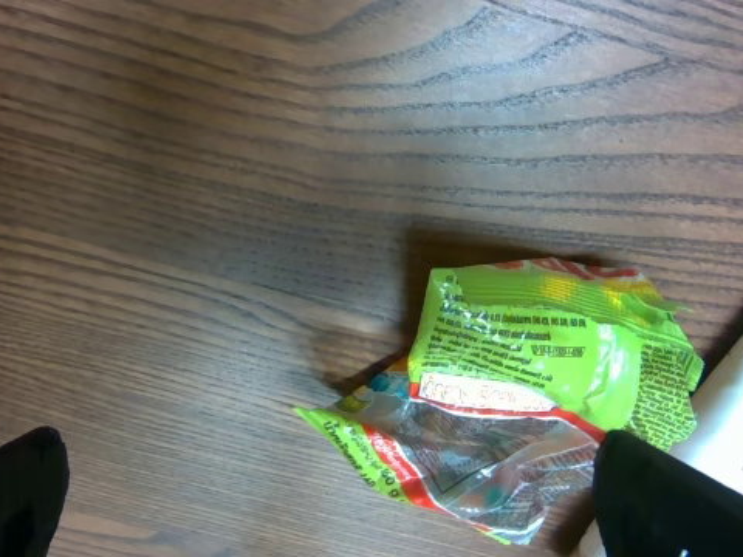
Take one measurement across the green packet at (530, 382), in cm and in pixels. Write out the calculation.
Actual size ≈ 12.5 cm
Endpoints: (413, 503), (638, 273)
Size in pixels = √((638 - 413)² + (503 - 273)²) = 322 px
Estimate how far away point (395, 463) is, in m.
0.201
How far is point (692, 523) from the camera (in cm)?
6.7
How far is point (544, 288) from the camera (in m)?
0.158
